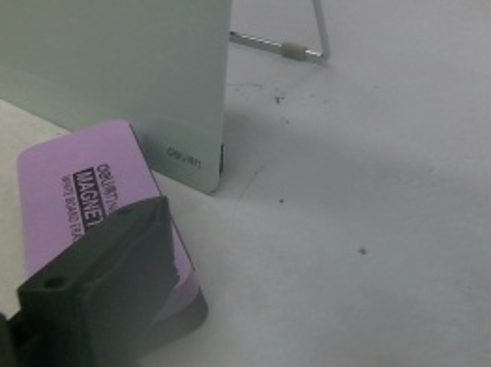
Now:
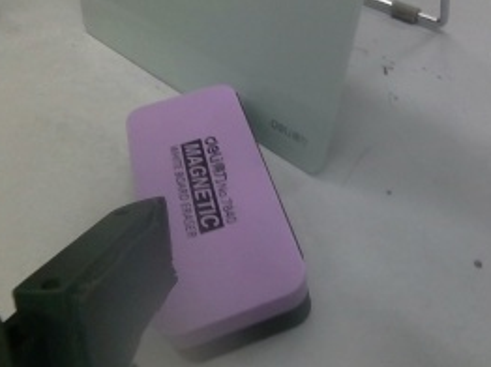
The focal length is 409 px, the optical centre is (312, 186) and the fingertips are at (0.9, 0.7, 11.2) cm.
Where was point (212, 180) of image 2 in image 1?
[102, 201]
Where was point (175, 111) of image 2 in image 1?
[67, 146]
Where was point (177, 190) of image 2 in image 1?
[67, 213]
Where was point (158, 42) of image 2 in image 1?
[55, 90]
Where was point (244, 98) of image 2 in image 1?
[138, 130]
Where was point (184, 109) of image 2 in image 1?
[77, 143]
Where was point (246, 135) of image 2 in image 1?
[138, 161]
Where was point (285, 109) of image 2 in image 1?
[177, 135]
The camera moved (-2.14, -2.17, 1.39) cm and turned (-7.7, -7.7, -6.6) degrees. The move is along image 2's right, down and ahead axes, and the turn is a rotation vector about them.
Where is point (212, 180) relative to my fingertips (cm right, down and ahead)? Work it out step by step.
Match in image 1: (102, 201)
Lens distortion: small
With the camera's turn undone = (102, 201) rotated by (7.7, 7.7, 6.6) degrees = (169, 127)
Disparity in y = 127 − 180 = -53 px
Pixels from centre = 127 − 186 = -59 px
Depth = (focal length × move down − pixels from centre × move ahead) / disparity = (409 × (-2.17) − (-59) × 1.39) / (-53) = (-887.53 − (-82.01)) / (-53) = -805.52 / (-53) = 15.2 cm
Right of the camera = (x − centre x) × depth / focal length = (212 − 312) × 15.2 / 409 = -3.7 cm
Down from the camera = (y − centre y) × depth / focal length = (180 − 186) × 15.2 / 409 = -0.2 cm
From the fingertips = (right, down, depth) − fingertips = (-3.7, -0.2, 15.2) − (0.9, 0.7, 11.2) = (-4.6, -0.9, 4.0) cm
Between the fingers? no
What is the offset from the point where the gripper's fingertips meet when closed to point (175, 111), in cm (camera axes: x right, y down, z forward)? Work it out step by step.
Match in image 1: (67, 146)
Lens distortion: small
With the camera's turn undone = (67, 146) rotated by (7.7, 7.7, 6.6) degrees = (140, 70)
Disparity in y = 70 − 111 = -41 px
Pixels from centre = 70 − 186 = -116 px
Depth = (focal length × move down − pixels from centre × move ahead) / disparity = (409 × (-2.17) − (-116) × 1.39) / (-41) = (-887.53 − (-161.24)) / (-41) = -726.29 / (-41) = 17.7 cm
Right of the camera = (x − centre x) × depth / focal length = (175 − 312) × 17.7 / 409 = -5.9 cm
Down from the camera = (y − centre y) × depth / focal length = (111 − 186) × 17.7 / 409 = -3.2 cm
From the fingertips = (right, down, depth) − fingertips = (-5.9, -3.2, 17.7) − (0.9, 0.7, 11.2) = (-6.8, -3.9, 6.5) cm
Between the fingers? no
